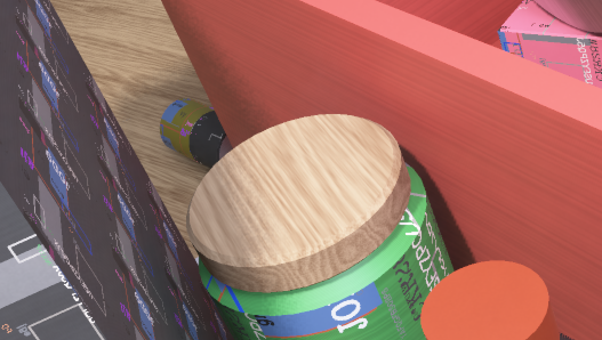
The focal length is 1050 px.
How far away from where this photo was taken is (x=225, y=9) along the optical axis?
1.431 feet

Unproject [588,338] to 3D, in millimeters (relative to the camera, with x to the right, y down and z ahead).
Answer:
(92, 54, 330)

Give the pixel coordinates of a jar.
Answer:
(324, 277)

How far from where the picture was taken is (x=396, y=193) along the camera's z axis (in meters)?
0.32

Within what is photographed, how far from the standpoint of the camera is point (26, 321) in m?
0.24

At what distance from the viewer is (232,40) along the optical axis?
1.484 feet

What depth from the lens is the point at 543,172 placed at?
29.1cm

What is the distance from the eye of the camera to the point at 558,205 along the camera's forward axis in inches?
11.64

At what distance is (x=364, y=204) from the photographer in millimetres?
317

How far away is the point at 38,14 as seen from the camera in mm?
350

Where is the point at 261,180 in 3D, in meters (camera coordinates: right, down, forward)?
(-0.013, 0.004, 0.345)
